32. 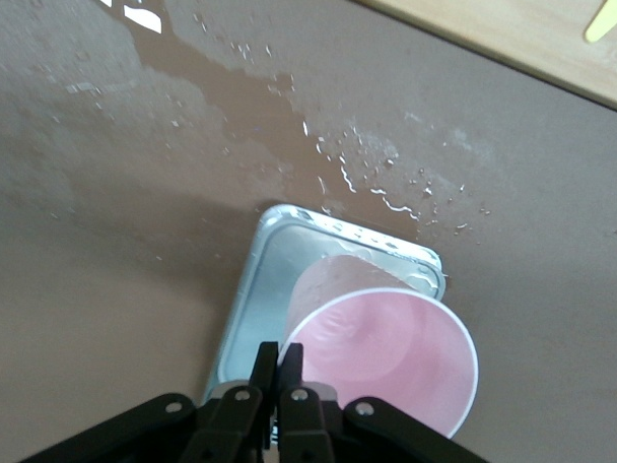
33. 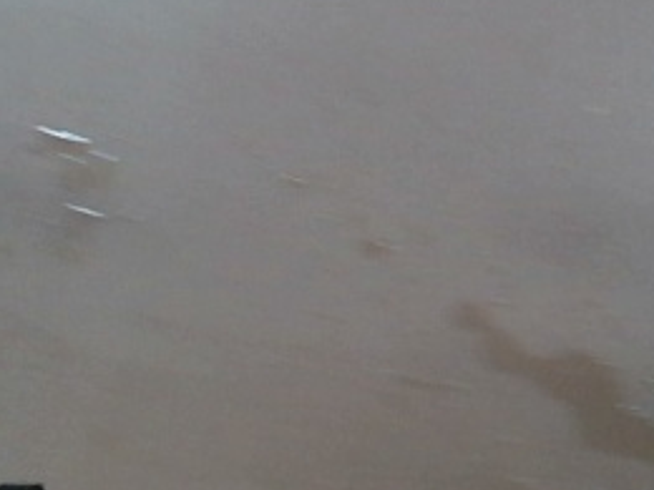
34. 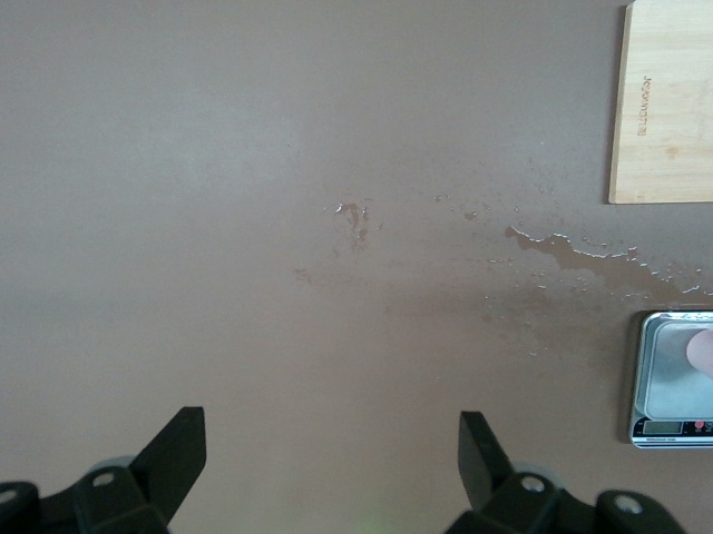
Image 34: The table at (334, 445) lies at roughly 0.638 m from the camera.
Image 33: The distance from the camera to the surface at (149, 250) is 0.493 m.
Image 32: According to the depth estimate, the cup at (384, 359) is 0.207 m from the camera.
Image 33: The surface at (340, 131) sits 0.476 m from the camera.
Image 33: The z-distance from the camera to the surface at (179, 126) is 0.482 m.
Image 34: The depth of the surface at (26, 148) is 0.556 m.
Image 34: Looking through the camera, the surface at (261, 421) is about 0.631 m away.
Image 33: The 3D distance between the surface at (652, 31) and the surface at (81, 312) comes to 0.314 m.
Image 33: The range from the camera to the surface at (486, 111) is 0.468 m.
